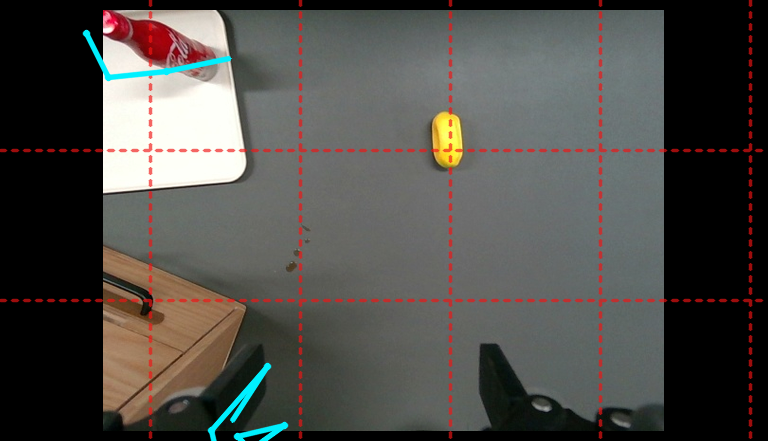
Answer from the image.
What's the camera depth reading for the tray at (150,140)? roughly 59.0 cm
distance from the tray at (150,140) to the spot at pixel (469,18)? roughly 53.2 cm
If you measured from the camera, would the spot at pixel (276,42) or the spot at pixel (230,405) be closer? the spot at pixel (230,405)
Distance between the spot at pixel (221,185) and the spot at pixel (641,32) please roughly 69.1 cm
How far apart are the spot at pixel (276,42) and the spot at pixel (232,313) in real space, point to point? roughly 43.5 cm
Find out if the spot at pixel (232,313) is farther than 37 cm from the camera yes
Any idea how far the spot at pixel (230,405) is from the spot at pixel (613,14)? roughly 67.8 cm
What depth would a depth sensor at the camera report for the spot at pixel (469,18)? roughly 54.1 cm
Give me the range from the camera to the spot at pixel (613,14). roughly 53.3 cm
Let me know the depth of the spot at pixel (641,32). roughly 53.6 cm
